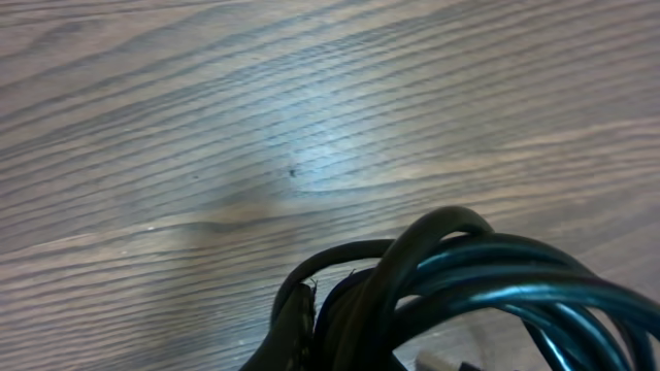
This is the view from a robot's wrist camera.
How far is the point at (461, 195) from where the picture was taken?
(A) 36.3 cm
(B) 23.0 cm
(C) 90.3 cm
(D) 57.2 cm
B
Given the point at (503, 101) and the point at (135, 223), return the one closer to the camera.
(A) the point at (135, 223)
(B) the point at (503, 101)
A
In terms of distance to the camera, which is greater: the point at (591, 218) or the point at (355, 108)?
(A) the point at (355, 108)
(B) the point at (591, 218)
B
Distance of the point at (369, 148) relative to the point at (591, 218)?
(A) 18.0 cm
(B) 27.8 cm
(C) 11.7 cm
A
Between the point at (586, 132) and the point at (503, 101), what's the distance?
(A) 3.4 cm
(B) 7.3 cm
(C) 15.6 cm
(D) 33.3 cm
B
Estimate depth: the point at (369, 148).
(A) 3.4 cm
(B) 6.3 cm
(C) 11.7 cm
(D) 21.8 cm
D
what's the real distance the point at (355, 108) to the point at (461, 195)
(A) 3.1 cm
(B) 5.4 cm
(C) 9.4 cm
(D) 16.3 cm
C
